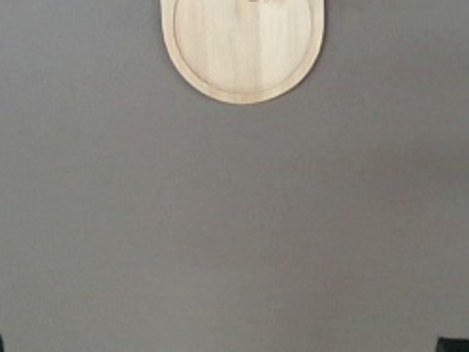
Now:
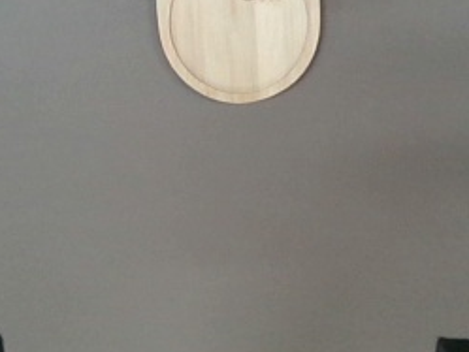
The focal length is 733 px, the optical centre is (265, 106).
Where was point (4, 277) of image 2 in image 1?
[6, 275]
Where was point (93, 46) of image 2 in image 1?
[97, 45]
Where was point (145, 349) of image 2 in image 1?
[146, 348]
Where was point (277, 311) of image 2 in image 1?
[278, 312]
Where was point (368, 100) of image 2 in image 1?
[371, 102]
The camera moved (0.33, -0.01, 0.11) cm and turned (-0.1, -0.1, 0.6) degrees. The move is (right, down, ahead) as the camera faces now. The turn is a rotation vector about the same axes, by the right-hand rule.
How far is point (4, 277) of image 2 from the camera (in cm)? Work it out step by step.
Match in image 1: (6, 275)
Lens distortion: small
With the camera's turn undone = (6, 275) rotated by (0.1, 0.1, -0.6) degrees = (9, 276)
Disparity in x = 9 − 4 = 5 px, too small to triangulate
Depth by eye ≈ 67.8 cm
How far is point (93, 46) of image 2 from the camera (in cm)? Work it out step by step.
Match in image 1: (97, 45)
Lens distortion: small
With the camera's turn undone = (97, 45) rotated by (0.1, 0.1, -0.6) degrees = (98, 45)
Disparity in x = 98 − 93 = 5 px, too small to triangulate
Depth by eye ≈ 63.5 cm
